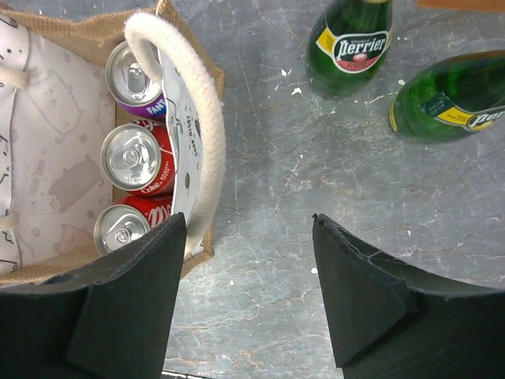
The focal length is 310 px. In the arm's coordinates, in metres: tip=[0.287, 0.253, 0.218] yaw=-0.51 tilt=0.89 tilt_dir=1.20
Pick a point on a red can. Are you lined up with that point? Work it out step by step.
Red can: at (137, 155)
Spot straight below the gripper: (278, 203)
Gap right in the picture ≈ -0.104 m
Gap up in the picture ≈ 0.043 m
Picture right, in the arm's axes = (cos(yaw), sin(yaw)) = (cos(-0.51), sin(-0.51)) = (0.873, -0.488)
Picture up, in the arm's axes = (-sin(yaw), cos(yaw)) = (0.488, 0.873)
Move = gap right * picture right + gap up * picture up = -0.104 * (0.873, -0.488) + 0.043 * (0.488, 0.873) = (-0.070, 0.088) m
New position = tip + move = (0.287, 0.253) + (-0.070, 0.088) = (0.217, 0.341) m
Length of the move = sqrt((-0.070)^2 + 0.088^2) = 0.112 m
Lined up (within 0.02 m)? 0.112 >= 0.02, so no
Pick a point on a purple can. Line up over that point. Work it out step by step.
Purple can: at (137, 94)
Spot straight below the gripper: (278, 203)
Gap right in the picture ≈ -0.106 m
Gap up in the picture ≈ 0.093 m
Picture right, in the arm's axes = (cos(yaw), sin(yaw)) = (cos(-0.51), sin(-0.51)) = (0.873, -0.488)
Picture up, in the arm's axes = (-sin(yaw), cos(yaw)) = (0.488, 0.873)
Move = gap right * picture right + gap up * picture up = -0.106 * (0.873, -0.488) + 0.093 * (0.488, 0.873) = (-0.047, 0.133) m
New position = tip + move = (0.287, 0.253) + (-0.047, 0.133) = (0.240, 0.386) m
Length of the move = sqrt((-0.047)^2 + 0.133^2) = 0.141 m
Lined up to begin with (within 0.02 m)? 0.141 >= 0.02, so no
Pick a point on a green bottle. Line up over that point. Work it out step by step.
Green bottle: at (453, 100)
Spot straight below the gripper: (278, 203)
Gap right in the picture ≈ 0.130 m
Gap up in the picture ≈ 0.079 m
Picture right, in the arm's axes = (cos(yaw), sin(yaw)) = (cos(-0.51), sin(-0.51)) = (0.873, -0.488)
Picture up, in the arm's axes = (-sin(yaw), cos(yaw)) = (0.488, 0.873)
Move = gap right * picture right + gap up * picture up = 0.130 * (0.873, -0.488) + 0.079 * (0.488, 0.873) = (0.152, 0.006) m
New position = tip + move = (0.287, 0.253) + (0.152, 0.006) = (0.439, 0.259) m
Length of the move = sqrt(0.152^2 + 0.006^2) = 0.152 m
Lined up to begin with (within 0.02 m)? 0.152 >= 0.02, so no
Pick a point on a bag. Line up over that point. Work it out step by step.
Bag: at (61, 157)
Spot straight below the gripper: (278, 203)
Gap right in the picture ≈ -0.201 m
Gap up in the picture ≈ 0.046 m
Picture right, in the arm's axes = (cos(yaw), sin(yaw)) = (cos(-0.51), sin(-0.51)) = (0.873, -0.488)
Picture up, in the arm's axes = (-sin(yaw), cos(yaw)) = (0.488, 0.873)
Move = gap right * picture right + gap up * picture up = -0.201 * (0.873, -0.488) + 0.046 * (0.488, 0.873) = (-0.153, 0.138) m
New position = tip + move = (0.287, 0.253) + (-0.153, 0.138) = (0.134, 0.391) m
Length of the move = sqrt((-0.153)^2 + 0.138^2) = 0.206 m
Lined up to begin with (within 0.02 m)? 0.206 >= 0.02, so no
